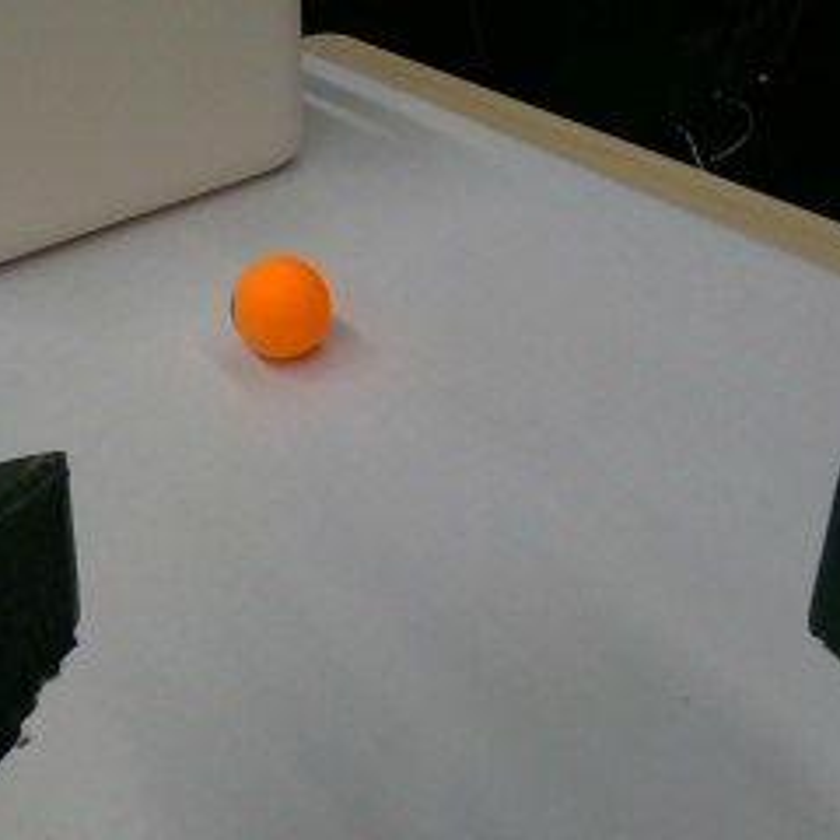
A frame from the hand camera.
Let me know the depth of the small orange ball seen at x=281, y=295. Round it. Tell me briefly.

Depth: 0.29 m.

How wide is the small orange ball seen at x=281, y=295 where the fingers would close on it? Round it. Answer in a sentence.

I'd estimate 0.04 m.

